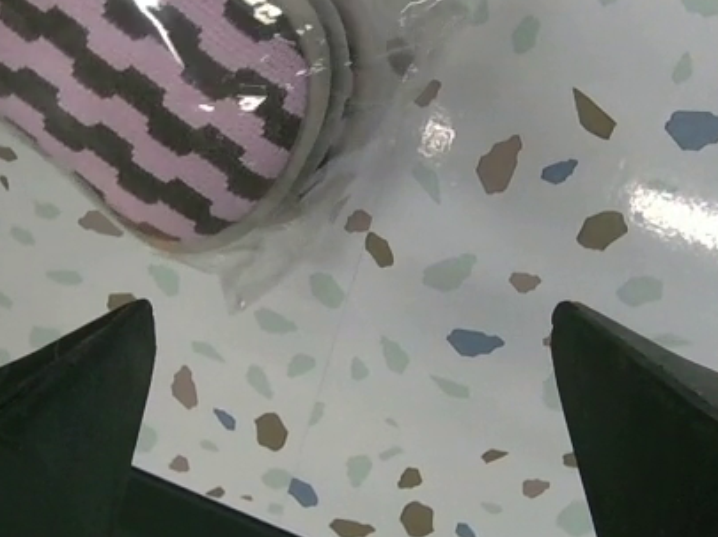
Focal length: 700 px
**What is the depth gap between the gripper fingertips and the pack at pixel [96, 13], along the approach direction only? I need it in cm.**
7.6 cm

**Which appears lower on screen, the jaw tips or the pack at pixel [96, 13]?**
The jaw tips

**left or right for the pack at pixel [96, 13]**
Left

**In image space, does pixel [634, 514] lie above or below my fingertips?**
Below

